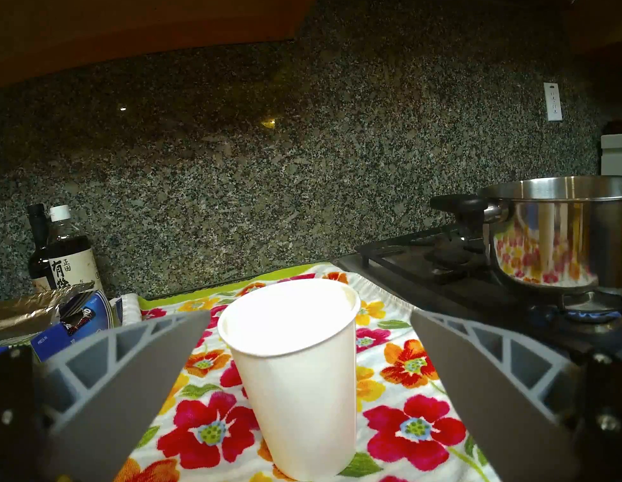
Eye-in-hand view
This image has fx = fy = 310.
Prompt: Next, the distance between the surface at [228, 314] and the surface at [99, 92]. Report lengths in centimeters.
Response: The distance is about 55.3 centimeters.

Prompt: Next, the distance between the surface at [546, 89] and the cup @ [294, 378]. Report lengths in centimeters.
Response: The distance is about 105.4 centimeters.

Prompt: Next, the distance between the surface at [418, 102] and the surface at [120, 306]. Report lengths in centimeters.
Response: The distance is about 70.1 centimeters.

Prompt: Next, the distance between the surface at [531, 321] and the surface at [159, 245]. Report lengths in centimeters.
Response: The distance is about 58.3 centimeters.

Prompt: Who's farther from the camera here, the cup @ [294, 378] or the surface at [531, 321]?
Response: The surface at [531, 321].

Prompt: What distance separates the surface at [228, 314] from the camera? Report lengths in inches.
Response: I'd say 7.3 inches.

